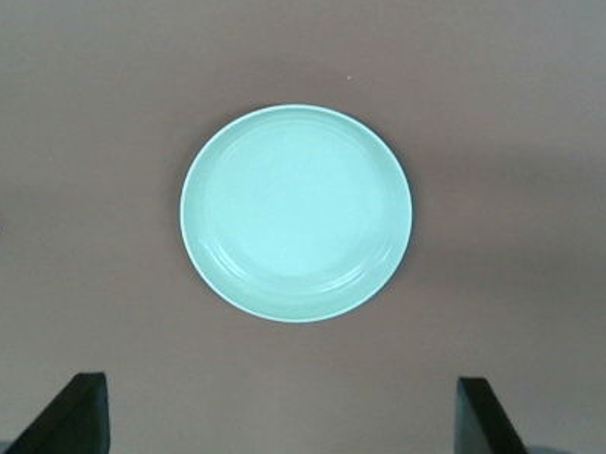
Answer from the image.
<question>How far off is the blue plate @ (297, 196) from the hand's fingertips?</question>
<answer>about 0.366 m</answer>
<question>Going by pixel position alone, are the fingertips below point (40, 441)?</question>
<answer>no</answer>
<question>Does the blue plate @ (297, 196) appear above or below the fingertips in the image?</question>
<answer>above</answer>
